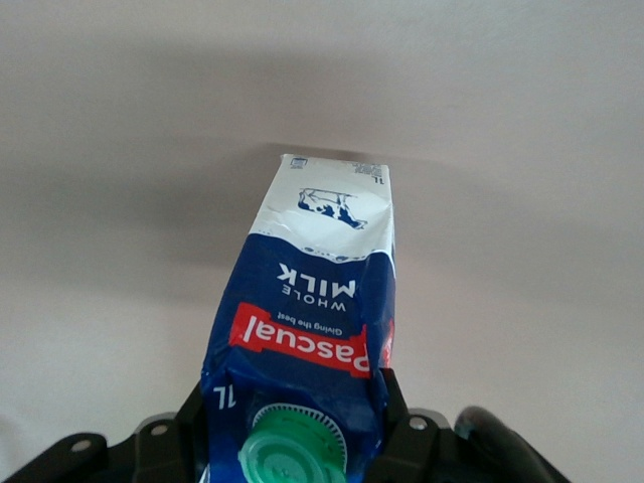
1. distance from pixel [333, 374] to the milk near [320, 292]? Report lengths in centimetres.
About 4.0 cm.
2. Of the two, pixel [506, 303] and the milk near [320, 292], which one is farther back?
Pixel [506, 303].
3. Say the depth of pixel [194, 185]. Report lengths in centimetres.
About 34.7 cm.
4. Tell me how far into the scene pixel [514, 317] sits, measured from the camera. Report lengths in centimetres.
About 39.7 cm.
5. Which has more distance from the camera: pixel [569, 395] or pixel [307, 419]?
Pixel [569, 395].
